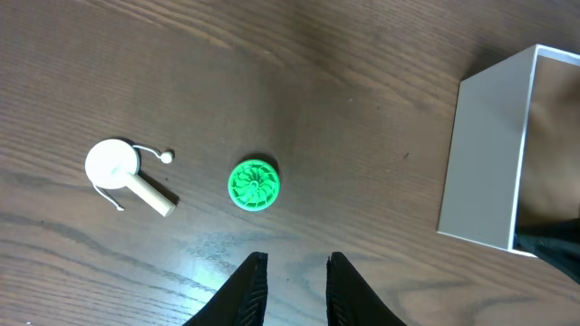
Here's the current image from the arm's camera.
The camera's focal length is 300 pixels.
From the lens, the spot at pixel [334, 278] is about 76 millimetres away.
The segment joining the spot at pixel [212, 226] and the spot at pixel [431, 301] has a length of 264 millimetres.
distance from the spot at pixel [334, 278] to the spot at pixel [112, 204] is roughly 300 millimetres
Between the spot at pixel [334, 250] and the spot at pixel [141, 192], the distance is 212 millimetres.
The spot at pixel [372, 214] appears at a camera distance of 336 millimetres.
